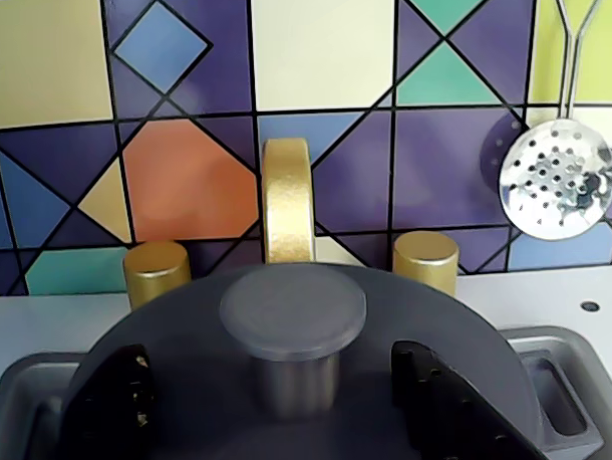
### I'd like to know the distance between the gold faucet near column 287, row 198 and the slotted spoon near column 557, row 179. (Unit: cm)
Roughly 13.0 centimetres

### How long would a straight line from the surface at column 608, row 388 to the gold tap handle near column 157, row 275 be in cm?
Roughly 18.7 centimetres

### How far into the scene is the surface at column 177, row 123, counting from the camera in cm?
Roughly 27.8 centimetres

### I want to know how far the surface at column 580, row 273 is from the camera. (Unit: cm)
Roughly 31.9 centimetres

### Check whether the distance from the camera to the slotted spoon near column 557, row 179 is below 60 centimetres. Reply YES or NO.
YES

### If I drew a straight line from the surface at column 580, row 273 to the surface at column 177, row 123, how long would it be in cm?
Roughly 20.8 centimetres

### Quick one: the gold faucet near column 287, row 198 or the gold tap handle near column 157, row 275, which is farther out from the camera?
The gold tap handle

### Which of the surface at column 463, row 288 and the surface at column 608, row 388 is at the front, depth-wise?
The surface at column 608, row 388

